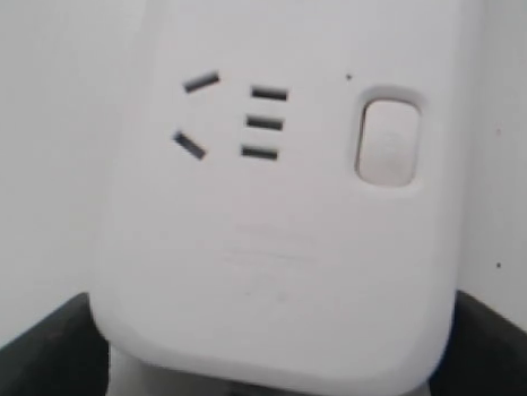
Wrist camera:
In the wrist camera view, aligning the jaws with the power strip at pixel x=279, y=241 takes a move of 1 millimetre right and 31 millimetres up.
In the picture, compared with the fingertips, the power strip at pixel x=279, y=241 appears higher.
